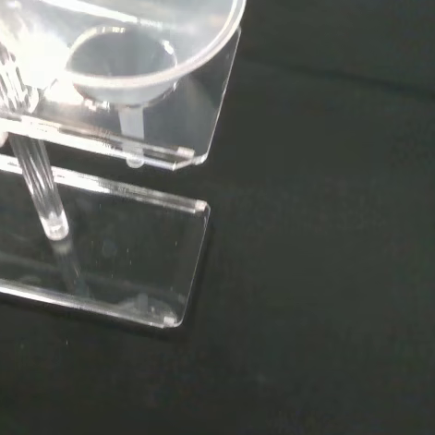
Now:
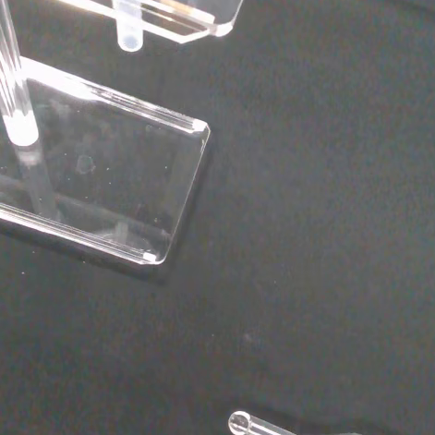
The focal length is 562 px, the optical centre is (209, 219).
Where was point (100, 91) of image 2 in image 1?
[116, 187]
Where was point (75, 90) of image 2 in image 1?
[96, 189]
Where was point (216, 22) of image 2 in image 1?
[196, 155]
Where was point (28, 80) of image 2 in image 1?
[58, 186]
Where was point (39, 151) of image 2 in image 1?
[70, 241]
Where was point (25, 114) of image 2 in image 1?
[58, 215]
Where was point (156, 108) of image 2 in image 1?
[163, 195]
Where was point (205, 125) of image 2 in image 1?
[205, 204]
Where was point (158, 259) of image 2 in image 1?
[176, 321]
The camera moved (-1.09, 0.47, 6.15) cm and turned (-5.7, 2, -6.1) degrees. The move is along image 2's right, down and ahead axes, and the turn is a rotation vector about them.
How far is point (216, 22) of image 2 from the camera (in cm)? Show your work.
Match in image 1: (196, 155)
Lens distortion: small
With the camera's turn undone = (196, 155) rotated by (5.7, -2, 6.1) degrees = (186, 95)
Shift in y = 95 - 22 = 73 px
Pixels from centre = 95 - 219 = -124 px
Depth = (focal length · move down - pixels from centre · move ahead) / shift = (562 · 0.47 - (-124) · 6.15) / 73 = (264.14 - (-762.6)) / 73 = 1026.74 / 73 = 14.1 cm
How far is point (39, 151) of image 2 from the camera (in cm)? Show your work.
Match in image 1: (70, 241)
Lens distortion: small
With the camera's turn undone = (70, 241) rotated by (5.7, -2, 6.1) degrees = (50, 169)
Shift in y = 169 - 151 = 18 px
Pixels from centre = 169 - 219 = -50 px
Depth = (focal length · move down - pixels from centre · move ahead) / shift = (562 · 0.47 - (-50) · 6.15) / 18 = (264.14 - (-307.5)) / 18 = 571.64 / 18 = 31.8 cm
